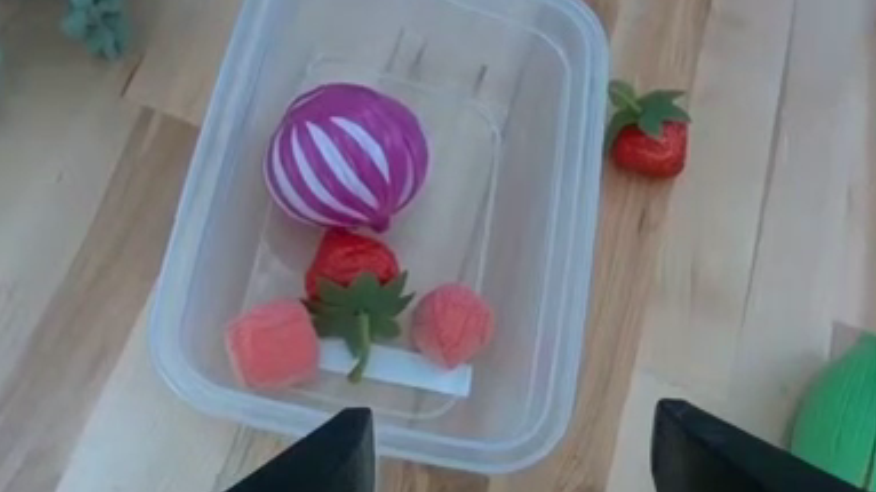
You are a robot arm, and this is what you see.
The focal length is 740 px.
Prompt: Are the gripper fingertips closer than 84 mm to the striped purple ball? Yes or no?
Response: No

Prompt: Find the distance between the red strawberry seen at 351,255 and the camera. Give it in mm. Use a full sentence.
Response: The depth at the red strawberry seen at 351,255 is 238 mm.

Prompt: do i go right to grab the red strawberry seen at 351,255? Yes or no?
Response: No

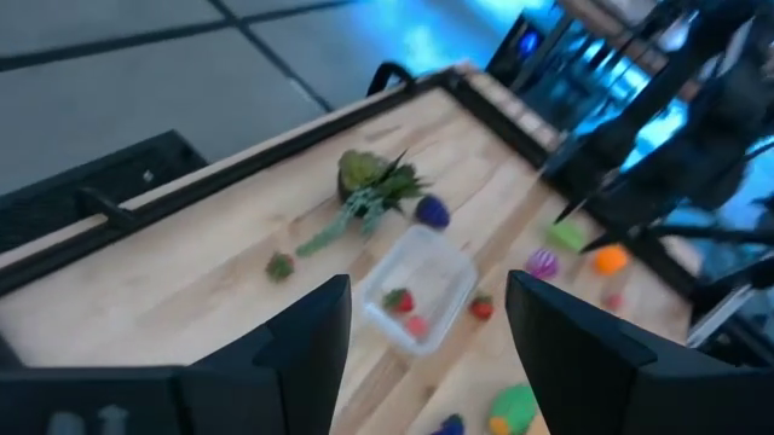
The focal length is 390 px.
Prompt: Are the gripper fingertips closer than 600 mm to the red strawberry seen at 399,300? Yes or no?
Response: Yes

